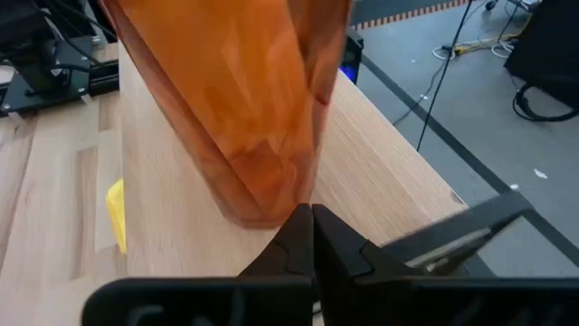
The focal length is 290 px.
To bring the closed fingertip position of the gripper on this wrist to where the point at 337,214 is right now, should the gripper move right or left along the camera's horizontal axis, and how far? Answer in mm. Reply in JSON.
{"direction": "right", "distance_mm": 20}

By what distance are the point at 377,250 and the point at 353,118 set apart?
0.577ft

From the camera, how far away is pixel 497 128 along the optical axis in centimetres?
167.5

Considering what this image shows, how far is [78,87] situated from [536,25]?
2.310 m

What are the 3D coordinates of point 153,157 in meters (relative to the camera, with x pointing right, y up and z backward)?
(-0.098, 0.006, -0.216)

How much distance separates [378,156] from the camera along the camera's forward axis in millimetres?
207

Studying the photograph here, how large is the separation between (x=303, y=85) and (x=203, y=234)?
0.380ft

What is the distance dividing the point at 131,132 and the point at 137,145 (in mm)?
17

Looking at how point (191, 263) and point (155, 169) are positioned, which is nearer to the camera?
point (191, 263)

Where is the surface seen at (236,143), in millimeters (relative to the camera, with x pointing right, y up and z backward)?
(-18, 8, -108)

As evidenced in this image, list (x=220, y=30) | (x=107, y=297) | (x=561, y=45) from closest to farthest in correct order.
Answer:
(x=107, y=297), (x=220, y=30), (x=561, y=45)

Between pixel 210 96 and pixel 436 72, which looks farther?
pixel 436 72

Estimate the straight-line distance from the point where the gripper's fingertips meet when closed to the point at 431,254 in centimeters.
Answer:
6.6

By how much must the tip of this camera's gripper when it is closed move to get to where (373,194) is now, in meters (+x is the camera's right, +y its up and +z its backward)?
(0.044, 0.000, -0.078)

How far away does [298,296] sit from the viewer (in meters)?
0.036

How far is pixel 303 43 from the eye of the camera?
88mm

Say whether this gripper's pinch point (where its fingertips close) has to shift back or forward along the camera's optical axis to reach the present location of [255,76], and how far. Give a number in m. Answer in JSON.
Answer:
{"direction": "back", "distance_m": 0.018}

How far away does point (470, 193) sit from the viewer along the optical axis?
1.401 metres

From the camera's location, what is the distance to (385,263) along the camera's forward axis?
0.210 feet

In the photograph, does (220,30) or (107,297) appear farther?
(220,30)

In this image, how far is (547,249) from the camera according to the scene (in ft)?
3.955

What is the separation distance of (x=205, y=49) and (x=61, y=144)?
1.548 ft

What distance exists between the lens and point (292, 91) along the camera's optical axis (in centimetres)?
9.9

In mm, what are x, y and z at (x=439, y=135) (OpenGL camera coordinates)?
(861, 165, -1660)

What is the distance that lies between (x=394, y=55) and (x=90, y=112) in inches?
87.75

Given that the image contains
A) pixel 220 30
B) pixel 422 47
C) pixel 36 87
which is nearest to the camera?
pixel 220 30

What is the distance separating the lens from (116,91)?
51.8cm
